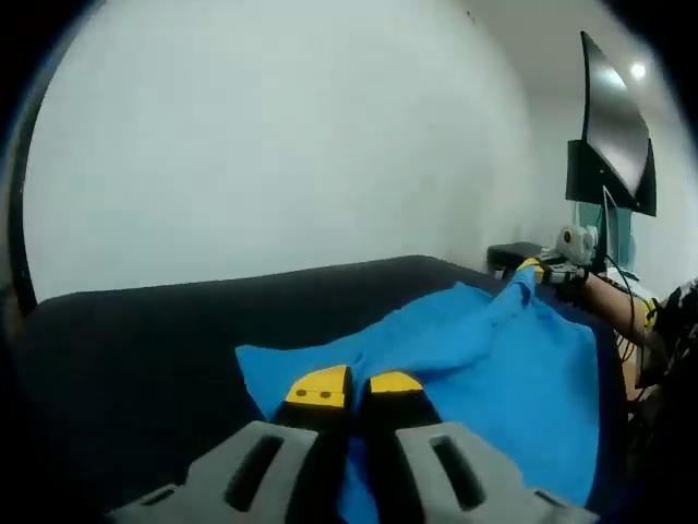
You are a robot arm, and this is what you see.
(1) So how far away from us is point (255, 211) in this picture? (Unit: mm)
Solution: 444 millimeters
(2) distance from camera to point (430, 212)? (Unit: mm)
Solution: 768 millimeters
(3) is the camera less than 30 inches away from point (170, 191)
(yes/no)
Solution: yes
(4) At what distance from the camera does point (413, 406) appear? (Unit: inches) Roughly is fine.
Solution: 3 inches
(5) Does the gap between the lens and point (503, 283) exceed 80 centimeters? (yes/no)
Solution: no
